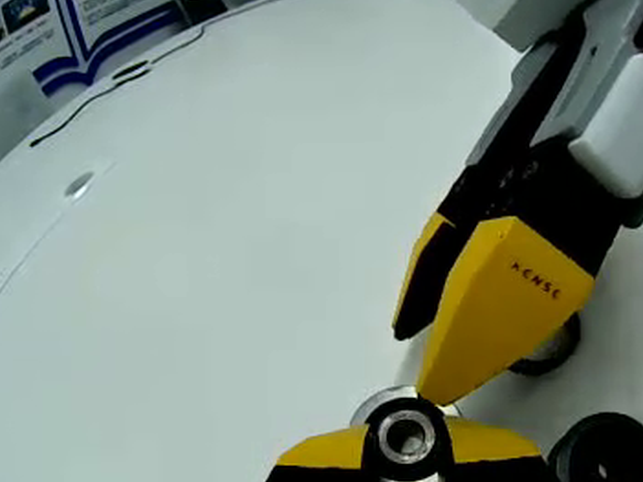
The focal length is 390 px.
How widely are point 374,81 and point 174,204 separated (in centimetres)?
23.2

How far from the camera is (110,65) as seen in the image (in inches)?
75.05

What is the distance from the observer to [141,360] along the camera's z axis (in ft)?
0.622

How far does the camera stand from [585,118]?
0.063 metres

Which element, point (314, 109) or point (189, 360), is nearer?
point (189, 360)

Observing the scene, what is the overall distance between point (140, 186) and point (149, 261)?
113 mm

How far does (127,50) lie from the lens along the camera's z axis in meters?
1.949

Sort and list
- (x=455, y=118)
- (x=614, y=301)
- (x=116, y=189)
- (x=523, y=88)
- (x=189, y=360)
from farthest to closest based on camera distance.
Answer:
(x=116, y=189), (x=455, y=118), (x=189, y=360), (x=614, y=301), (x=523, y=88)

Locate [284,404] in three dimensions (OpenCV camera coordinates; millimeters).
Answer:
(-18, 69, 156)

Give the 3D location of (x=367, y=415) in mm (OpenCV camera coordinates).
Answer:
(14, 61, 126)

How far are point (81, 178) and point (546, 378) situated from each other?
474mm

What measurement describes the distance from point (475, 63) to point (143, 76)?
2.088 ft

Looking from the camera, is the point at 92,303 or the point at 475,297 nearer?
the point at 475,297

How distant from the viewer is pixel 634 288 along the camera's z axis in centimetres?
14.6

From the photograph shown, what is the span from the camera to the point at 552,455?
0.102 metres

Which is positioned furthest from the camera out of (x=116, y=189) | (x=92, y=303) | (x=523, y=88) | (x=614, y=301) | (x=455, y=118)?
(x=116, y=189)

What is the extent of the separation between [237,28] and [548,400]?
0.919m

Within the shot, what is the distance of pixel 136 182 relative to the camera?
13.20 inches

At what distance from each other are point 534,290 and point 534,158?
1.20 inches

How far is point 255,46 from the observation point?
23.73 inches

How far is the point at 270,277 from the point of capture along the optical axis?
0.210 metres

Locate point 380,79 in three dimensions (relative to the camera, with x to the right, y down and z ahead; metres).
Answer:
(0.056, -0.168, 0.376)
